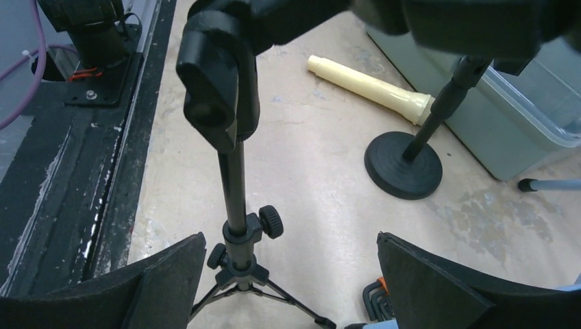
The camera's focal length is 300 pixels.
If the tan toy microphone at (410, 103) were shoved to the right across the picture, would it head toward the middle or the edge?
The edge.
Swiping the tan toy microphone at (410, 103) away from the gripper: left or right, from the camera's view?
Right.
